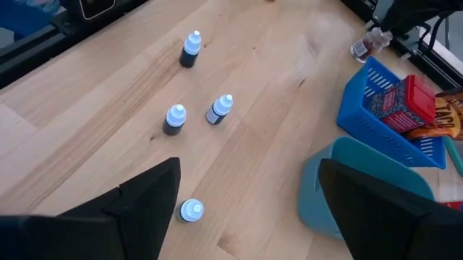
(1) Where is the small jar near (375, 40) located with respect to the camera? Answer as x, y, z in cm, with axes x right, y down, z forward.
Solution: (25.1, -15.3, 40.3)
